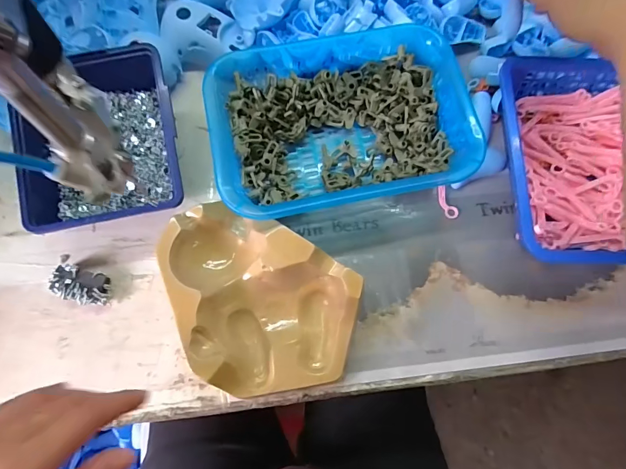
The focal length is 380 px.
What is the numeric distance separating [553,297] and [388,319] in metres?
0.171

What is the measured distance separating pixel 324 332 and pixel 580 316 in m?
0.253

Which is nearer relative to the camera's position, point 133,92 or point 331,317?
point 331,317

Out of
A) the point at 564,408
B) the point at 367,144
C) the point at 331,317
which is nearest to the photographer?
the point at 331,317

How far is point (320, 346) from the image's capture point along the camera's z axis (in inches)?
13.26

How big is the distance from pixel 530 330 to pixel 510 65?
0.263m

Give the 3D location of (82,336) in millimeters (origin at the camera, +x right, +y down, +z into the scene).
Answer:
(-224, 100, 366)

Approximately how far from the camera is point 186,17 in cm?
42.6

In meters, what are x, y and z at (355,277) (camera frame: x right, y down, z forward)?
(0.037, 0.038, 0.326)

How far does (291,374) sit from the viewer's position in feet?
1.061

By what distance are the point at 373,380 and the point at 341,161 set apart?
0.736 ft

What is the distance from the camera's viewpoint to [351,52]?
40.4 centimetres

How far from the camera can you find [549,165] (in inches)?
15.64

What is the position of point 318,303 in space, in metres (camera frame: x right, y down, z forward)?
(0.005, 0.065, 0.353)

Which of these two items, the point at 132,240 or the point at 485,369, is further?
the point at 132,240

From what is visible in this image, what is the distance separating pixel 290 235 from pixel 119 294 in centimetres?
18.7

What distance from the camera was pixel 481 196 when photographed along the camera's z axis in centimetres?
40.5

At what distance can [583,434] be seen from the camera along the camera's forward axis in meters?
0.894

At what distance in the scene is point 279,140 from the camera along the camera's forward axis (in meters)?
0.408

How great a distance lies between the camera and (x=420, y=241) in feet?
1.266

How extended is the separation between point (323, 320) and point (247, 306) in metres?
0.072

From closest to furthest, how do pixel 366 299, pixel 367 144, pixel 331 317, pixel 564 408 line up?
pixel 331 317, pixel 366 299, pixel 367 144, pixel 564 408

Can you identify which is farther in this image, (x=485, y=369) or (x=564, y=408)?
(x=564, y=408)
